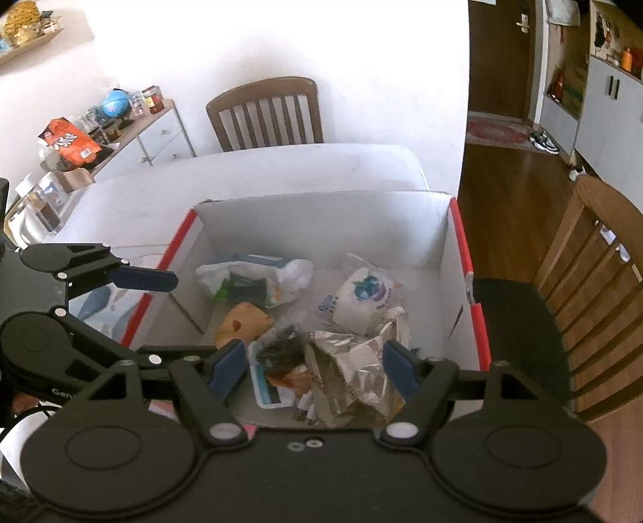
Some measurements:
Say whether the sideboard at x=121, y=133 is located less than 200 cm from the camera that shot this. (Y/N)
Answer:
Y
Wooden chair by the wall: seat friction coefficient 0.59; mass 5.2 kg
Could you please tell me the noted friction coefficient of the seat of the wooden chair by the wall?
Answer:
The noted friction coefficient of the seat is 0.59.
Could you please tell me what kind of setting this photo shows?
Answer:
A home dining area
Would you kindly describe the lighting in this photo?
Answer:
The lighting is bright, with the pale wall looking nearly washed out.
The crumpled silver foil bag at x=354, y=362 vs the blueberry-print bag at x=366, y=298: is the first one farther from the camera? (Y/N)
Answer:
N
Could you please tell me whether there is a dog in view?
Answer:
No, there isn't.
